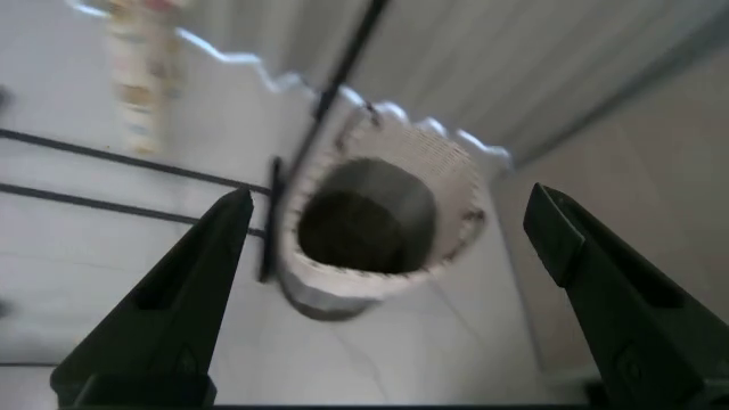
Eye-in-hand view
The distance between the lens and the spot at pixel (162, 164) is 1.00 m.
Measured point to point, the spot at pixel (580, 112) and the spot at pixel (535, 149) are 0.26 m apart.
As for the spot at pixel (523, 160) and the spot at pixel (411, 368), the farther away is the spot at pixel (523, 160).
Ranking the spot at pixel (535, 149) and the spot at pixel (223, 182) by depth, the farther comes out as the spot at pixel (535, 149).
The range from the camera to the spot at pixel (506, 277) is 1.38 m.
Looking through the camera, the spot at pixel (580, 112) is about 1.52 m away.
